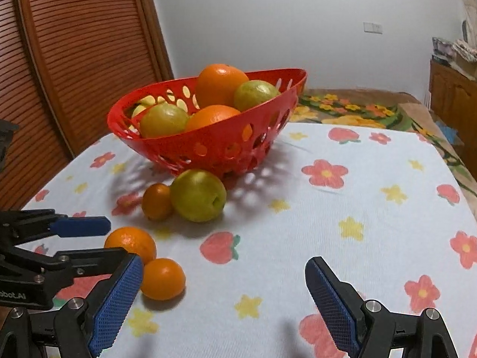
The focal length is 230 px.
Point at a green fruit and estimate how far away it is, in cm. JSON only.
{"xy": [197, 195], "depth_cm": 19.2}
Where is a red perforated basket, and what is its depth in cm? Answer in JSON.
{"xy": [215, 142], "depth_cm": 18.3}
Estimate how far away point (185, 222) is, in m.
0.23
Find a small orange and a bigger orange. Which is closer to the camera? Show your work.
Small orange: pixel (156, 201), depth ≈ 21.6 cm
Bigger orange: pixel (130, 243), depth ≈ 16.3 cm
Compare the depths: 16.3 < 21.6
Closer to the camera: bigger orange
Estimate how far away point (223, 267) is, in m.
0.18
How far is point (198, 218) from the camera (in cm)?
20.1
